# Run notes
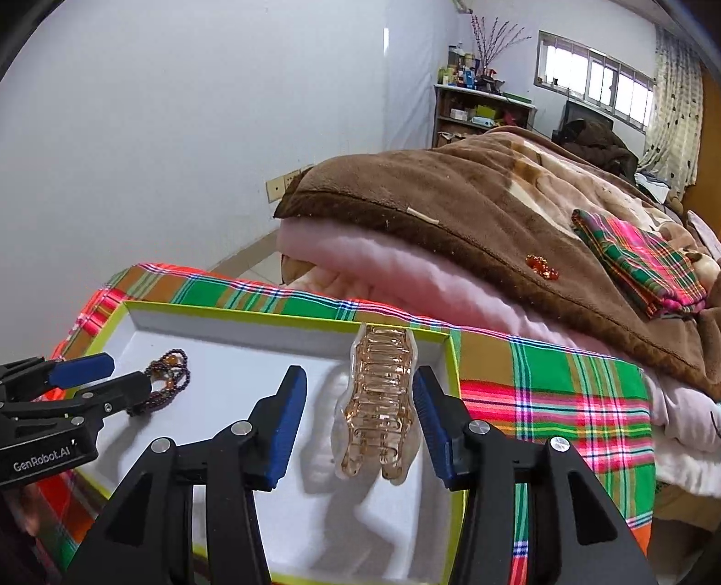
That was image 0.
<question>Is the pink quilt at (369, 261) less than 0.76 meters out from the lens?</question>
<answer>yep</answer>
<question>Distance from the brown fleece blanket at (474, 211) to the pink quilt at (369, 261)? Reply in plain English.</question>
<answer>Going straight from the pink quilt at (369, 261) to the brown fleece blanket at (474, 211) covers 0.163 meters.</answer>
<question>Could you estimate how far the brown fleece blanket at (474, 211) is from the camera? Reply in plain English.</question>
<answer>The distance from the camera to the brown fleece blanket at (474, 211) is 0.346 meters.</answer>
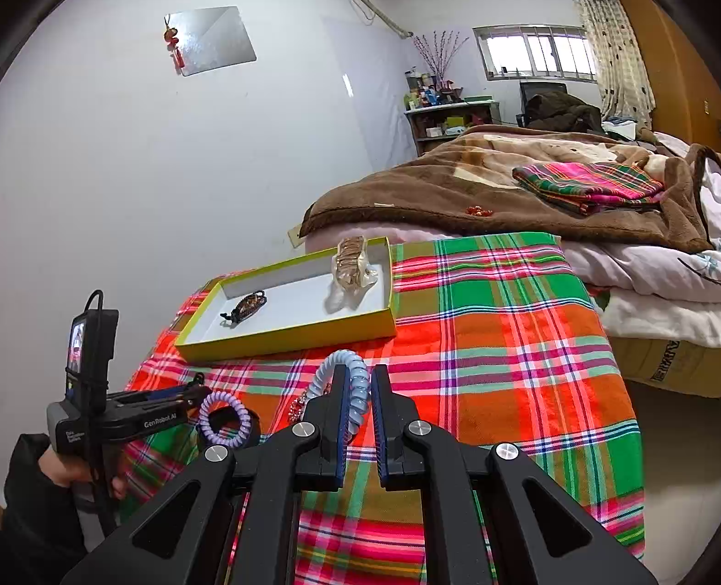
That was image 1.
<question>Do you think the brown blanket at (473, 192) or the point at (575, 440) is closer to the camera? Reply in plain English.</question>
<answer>Depth-wise, of the brown blanket at (473, 192) and the point at (575, 440), the nearer is the point at (575, 440).</answer>
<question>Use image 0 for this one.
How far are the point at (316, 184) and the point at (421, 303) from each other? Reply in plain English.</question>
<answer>The distance separating the point at (316, 184) and the point at (421, 303) is roughly 0.214 meters.</answer>
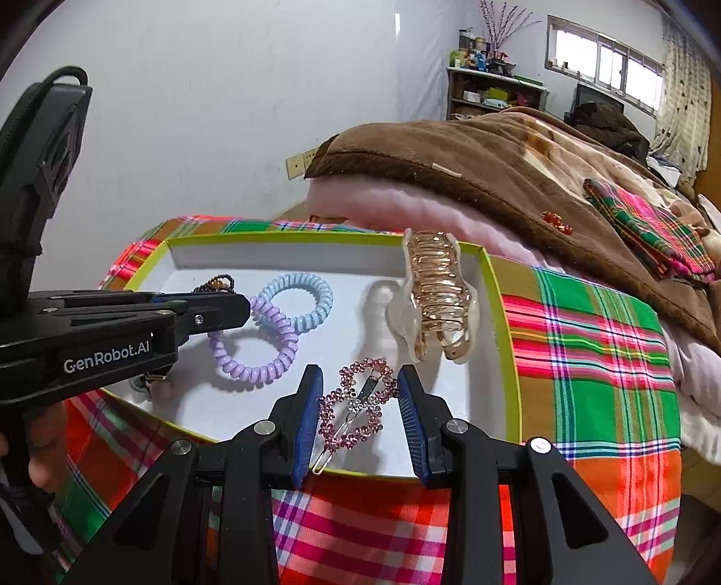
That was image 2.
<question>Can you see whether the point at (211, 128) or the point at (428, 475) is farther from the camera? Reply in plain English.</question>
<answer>Of the point at (211, 128) and the point at (428, 475), the one with the larger depth is the point at (211, 128).</answer>
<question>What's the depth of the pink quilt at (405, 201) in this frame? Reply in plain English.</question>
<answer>The pink quilt at (405, 201) is at a depth of 0.328 meters.</answer>
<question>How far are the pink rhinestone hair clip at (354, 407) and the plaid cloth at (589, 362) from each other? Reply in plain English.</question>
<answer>The pink rhinestone hair clip at (354, 407) and the plaid cloth at (589, 362) sit about 0.166 meters from each other.</answer>
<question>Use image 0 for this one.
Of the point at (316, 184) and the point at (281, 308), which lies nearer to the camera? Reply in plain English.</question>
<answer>Looking at the point at (316, 184) and the point at (281, 308), what sits nearer the lens is the point at (281, 308).</answer>
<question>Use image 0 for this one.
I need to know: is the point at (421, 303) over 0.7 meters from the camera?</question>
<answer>nope</answer>
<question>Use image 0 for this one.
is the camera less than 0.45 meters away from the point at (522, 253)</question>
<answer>yep</answer>
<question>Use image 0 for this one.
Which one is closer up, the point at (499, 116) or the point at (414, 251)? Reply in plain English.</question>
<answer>Checking the point at (499, 116) against the point at (414, 251), the one with less depth is the point at (414, 251).</answer>
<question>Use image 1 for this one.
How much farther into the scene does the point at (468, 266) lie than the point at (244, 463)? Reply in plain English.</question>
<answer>The front-to-back separation from the point at (244, 463) back to the point at (468, 266) is 0.244 meters.</answer>
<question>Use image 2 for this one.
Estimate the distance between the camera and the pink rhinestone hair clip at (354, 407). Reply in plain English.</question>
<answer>Relative to the camera, the pink rhinestone hair clip at (354, 407) sits at a depth of 0.113 meters.</answer>
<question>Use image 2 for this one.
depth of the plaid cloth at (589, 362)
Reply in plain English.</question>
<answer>The plaid cloth at (589, 362) is at a depth of 0.145 meters.</answer>
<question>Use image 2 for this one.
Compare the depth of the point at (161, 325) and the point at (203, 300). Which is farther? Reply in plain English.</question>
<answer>Of the point at (161, 325) and the point at (203, 300), the more distant from the viewpoint is the point at (203, 300).</answer>
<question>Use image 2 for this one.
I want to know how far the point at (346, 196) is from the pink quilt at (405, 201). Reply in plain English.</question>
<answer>The direct distance between the point at (346, 196) and the pink quilt at (405, 201) works out to 0.089 meters.</answer>
